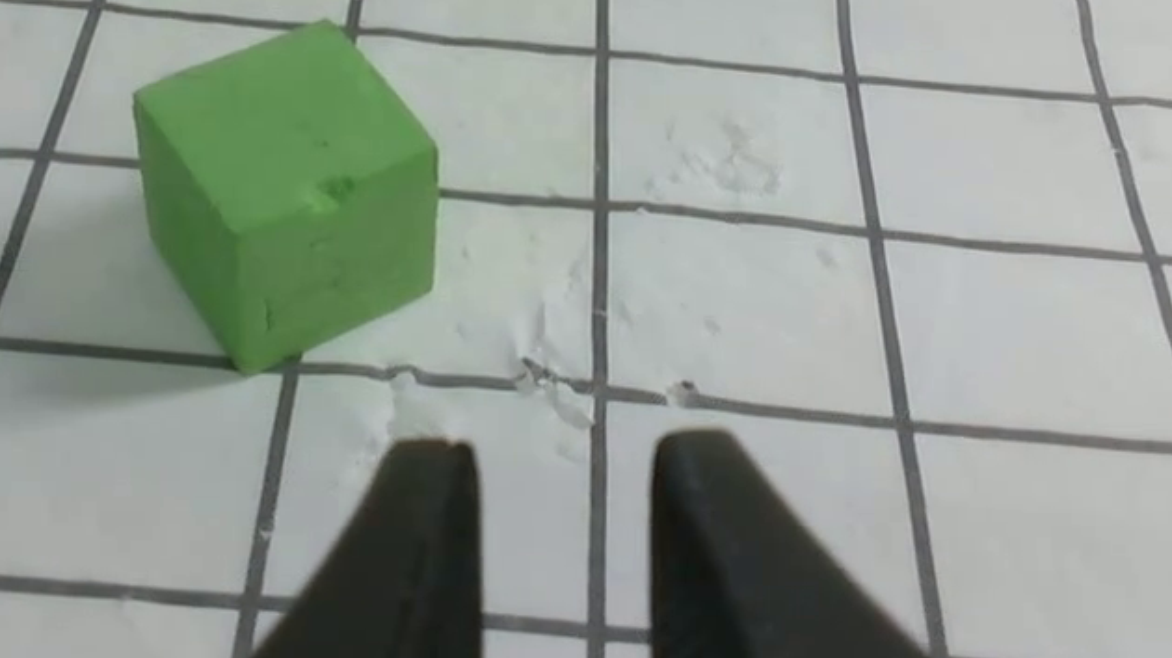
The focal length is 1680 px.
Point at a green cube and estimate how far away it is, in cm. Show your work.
Location: (287, 153)
Endpoints: (228, 56), (356, 324)
Span in pixels = √((356 − 228)² + (324 − 56)²) = 297 px
Real span ≈ 4.6 cm
Depth = focal length × real span / span in pixels = 1680 × 4.6 / 297 = 26.0 cm
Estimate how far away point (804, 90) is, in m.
0.314
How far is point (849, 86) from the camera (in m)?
0.315
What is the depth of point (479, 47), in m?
0.316
